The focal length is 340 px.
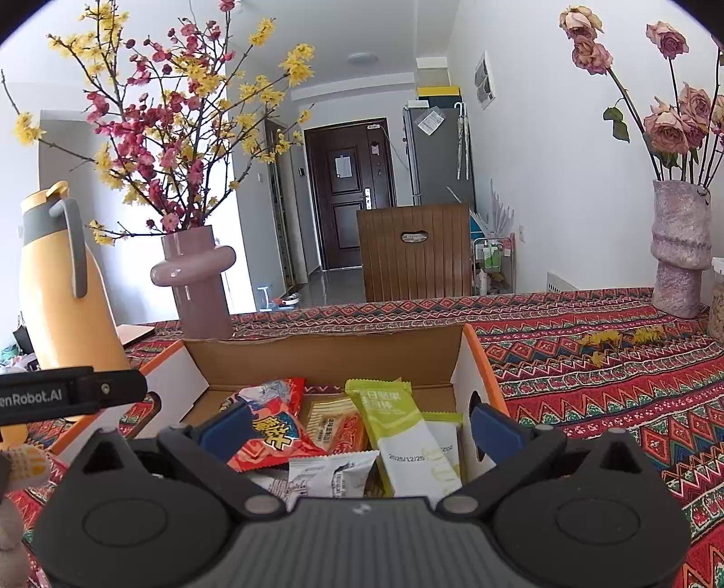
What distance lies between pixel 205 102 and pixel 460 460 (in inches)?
22.45

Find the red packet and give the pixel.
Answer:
[272,430]

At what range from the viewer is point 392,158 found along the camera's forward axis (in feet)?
13.727

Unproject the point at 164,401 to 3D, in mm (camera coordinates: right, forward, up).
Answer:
(-211, 310, -80)

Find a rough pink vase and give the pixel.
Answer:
[679,253]

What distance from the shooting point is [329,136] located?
4142mm

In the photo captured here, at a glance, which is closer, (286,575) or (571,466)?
(286,575)

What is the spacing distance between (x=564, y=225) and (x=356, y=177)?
3.767 m

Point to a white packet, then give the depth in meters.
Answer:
(331, 475), 0.175 meters

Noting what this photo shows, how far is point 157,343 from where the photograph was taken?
581mm

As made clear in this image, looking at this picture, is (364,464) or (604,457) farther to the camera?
(364,464)

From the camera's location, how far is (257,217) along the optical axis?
2.956 metres

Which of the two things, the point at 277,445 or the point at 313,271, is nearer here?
the point at 277,445

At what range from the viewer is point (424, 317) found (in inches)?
21.63

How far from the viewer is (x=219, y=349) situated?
1.191 feet

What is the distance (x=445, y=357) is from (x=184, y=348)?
299mm

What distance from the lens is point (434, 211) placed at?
1.091 meters

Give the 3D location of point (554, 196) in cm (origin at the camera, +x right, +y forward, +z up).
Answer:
(81.4, 118.9, 55.5)

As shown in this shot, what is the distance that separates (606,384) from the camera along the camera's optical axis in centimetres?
29.0

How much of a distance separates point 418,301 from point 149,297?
3143 mm

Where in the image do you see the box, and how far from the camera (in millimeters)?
(326,358), 344 millimeters
